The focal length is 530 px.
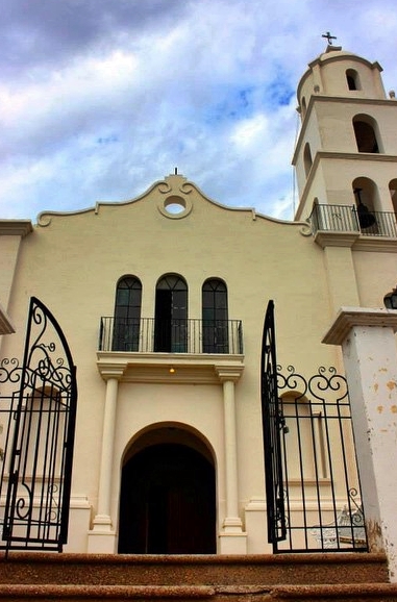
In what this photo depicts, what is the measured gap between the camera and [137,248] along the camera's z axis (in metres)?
14.5

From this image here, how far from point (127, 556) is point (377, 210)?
14471mm

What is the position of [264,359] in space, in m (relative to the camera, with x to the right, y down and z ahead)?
(0.75, 0.67, 6.03)

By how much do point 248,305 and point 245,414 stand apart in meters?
2.89

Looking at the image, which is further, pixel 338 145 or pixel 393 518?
pixel 338 145

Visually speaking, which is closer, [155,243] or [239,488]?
[239,488]

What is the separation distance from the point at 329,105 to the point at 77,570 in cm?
1760

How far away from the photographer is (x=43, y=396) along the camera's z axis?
5.38 m

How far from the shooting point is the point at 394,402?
473cm

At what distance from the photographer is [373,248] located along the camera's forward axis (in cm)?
1487

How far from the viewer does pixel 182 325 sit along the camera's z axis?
13.5m

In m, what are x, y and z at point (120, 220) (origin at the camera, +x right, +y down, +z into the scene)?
(-2.20, -2.27, 14.92)

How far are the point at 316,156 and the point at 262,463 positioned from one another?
9.92m

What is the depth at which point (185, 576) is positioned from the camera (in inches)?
157

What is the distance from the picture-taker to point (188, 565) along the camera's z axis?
405 cm

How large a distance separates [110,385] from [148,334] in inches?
64.6

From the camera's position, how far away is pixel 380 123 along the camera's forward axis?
1815 centimetres

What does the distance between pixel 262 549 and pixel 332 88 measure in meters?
15.8

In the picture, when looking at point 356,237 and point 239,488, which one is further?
point 356,237

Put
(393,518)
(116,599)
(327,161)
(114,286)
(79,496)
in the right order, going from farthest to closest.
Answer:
(327,161) > (114,286) > (79,496) > (393,518) > (116,599)

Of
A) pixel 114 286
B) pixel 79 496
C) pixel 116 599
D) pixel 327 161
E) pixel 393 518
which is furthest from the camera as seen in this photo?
pixel 327 161

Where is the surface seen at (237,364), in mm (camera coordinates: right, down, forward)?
(912, 1494, 12552)

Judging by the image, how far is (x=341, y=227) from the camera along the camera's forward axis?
605 inches
